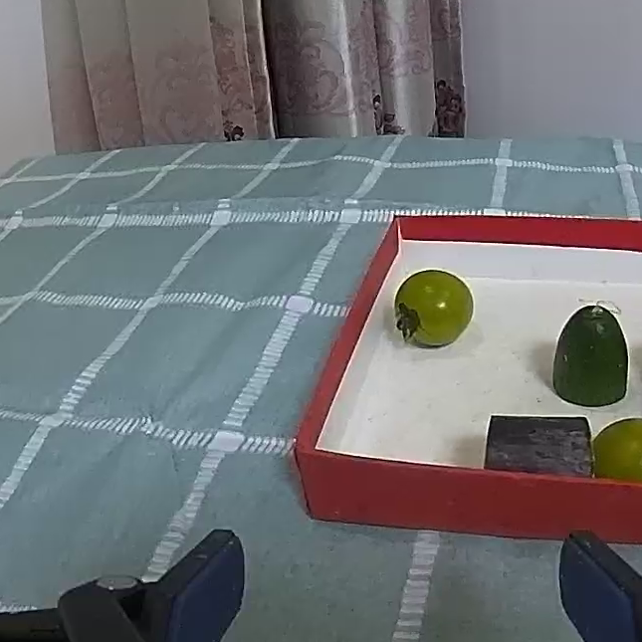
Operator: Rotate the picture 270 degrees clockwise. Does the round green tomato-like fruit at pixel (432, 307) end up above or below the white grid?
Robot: Above.
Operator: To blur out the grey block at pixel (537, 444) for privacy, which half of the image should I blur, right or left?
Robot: Right.
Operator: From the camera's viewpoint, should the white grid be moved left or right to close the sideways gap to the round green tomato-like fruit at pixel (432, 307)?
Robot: Right.
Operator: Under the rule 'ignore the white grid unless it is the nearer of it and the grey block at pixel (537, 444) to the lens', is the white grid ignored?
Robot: Yes.
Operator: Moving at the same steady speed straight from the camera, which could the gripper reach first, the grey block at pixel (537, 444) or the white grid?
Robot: The grey block.
